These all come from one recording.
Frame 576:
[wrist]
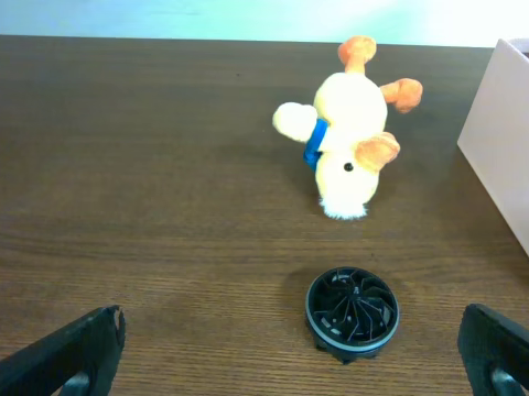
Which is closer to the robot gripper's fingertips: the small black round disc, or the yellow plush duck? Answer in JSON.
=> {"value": "small black round disc"}
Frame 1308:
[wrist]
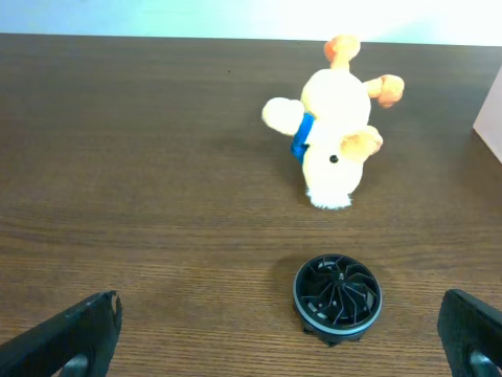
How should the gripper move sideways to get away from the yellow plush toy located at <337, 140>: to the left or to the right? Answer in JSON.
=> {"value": "left"}
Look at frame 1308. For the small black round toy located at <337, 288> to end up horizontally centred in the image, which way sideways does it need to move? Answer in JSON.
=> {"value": "left"}
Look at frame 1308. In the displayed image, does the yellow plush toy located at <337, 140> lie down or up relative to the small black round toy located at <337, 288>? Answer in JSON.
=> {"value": "up"}
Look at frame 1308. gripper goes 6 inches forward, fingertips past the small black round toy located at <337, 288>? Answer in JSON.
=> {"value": true}
